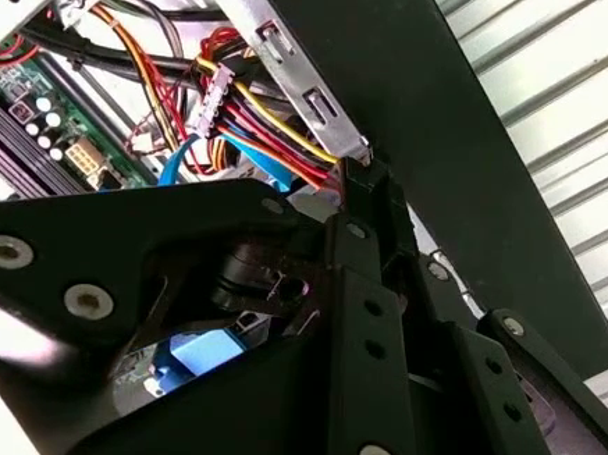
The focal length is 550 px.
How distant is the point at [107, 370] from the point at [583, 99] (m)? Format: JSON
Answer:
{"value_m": 0.34}
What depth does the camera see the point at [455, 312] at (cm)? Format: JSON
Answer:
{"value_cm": 11}
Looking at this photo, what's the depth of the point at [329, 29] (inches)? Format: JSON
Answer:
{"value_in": 6}
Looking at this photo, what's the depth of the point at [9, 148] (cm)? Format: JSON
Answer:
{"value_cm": 33}
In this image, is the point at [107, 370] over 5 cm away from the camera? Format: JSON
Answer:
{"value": true}
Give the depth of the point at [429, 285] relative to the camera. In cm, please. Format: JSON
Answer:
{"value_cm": 12}
